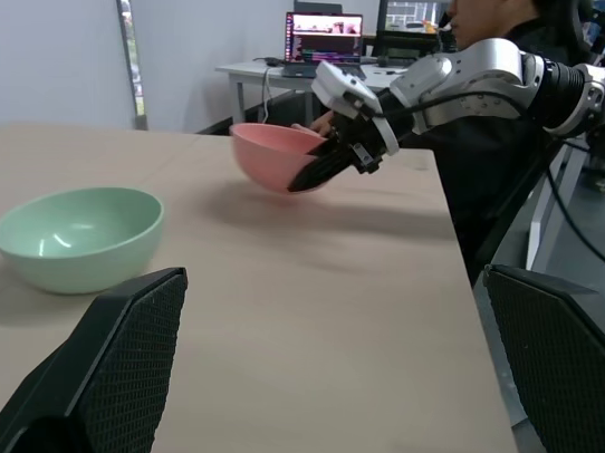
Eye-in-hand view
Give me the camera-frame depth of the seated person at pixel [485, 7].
833 mm
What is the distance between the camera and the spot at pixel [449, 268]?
394 mm
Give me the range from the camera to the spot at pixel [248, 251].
412 mm
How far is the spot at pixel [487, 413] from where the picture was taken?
257 mm
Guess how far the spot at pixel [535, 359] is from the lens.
83 mm
